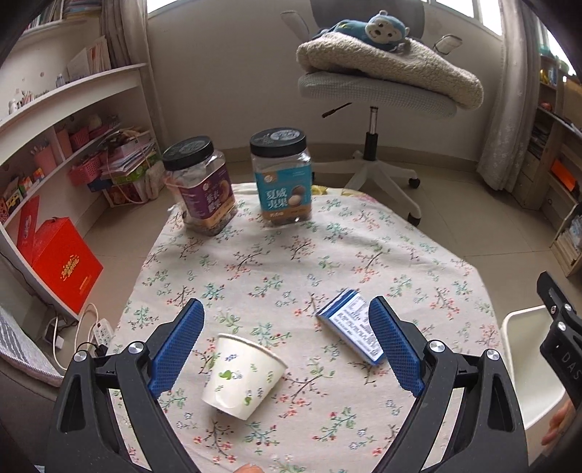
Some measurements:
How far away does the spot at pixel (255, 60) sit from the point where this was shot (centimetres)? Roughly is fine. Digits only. 84
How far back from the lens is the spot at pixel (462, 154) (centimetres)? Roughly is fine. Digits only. 106
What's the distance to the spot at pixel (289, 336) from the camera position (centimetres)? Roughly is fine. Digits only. 27
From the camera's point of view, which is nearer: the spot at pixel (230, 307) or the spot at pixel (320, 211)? spot at pixel (230, 307)
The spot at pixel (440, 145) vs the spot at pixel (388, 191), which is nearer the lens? spot at pixel (388, 191)
